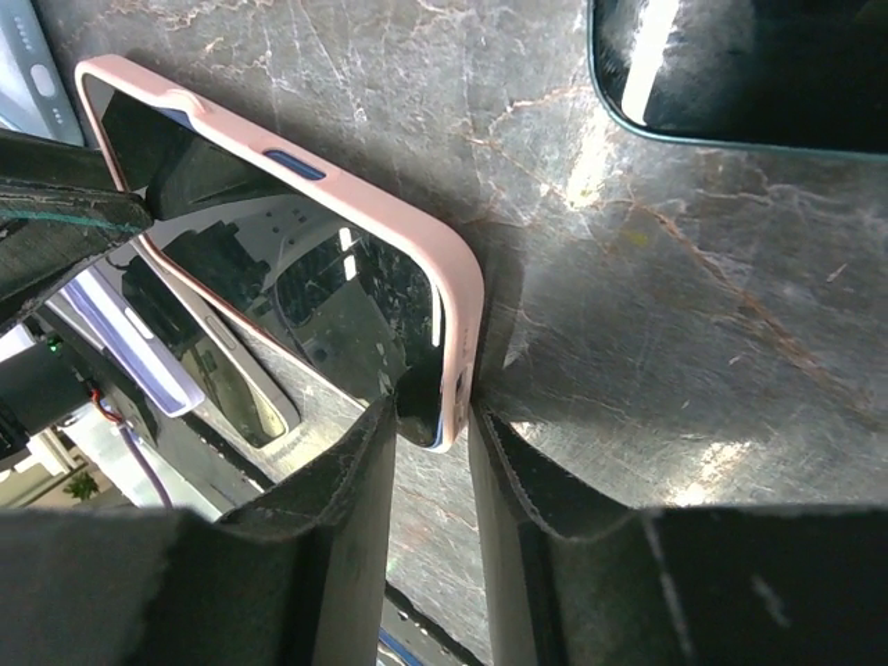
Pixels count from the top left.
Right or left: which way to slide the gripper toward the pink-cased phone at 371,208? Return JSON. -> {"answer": "left"}
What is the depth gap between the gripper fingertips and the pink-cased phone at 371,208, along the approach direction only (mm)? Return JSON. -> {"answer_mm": 14}
